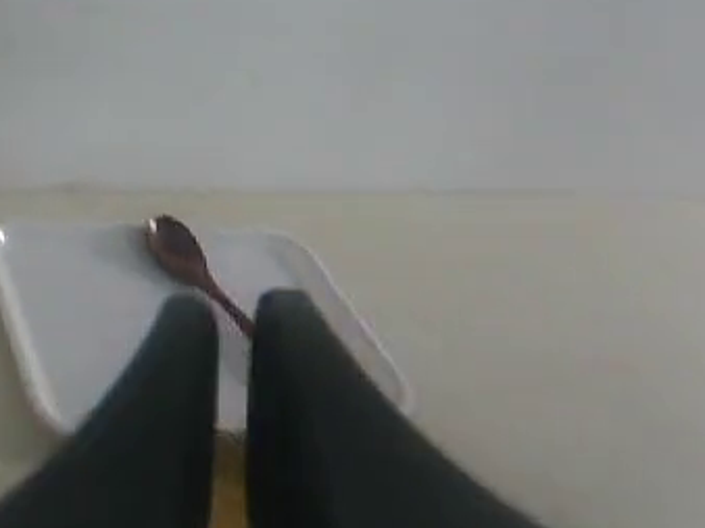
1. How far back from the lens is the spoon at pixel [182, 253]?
Approximately 0.744 m.
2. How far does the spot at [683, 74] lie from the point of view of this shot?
Approximately 1.070 m.
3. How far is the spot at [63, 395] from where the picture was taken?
Approximately 0.595 m.
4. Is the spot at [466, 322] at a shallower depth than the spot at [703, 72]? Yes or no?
Yes.
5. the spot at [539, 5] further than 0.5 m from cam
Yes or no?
Yes.
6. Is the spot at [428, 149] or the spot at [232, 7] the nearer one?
The spot at [232, 7].
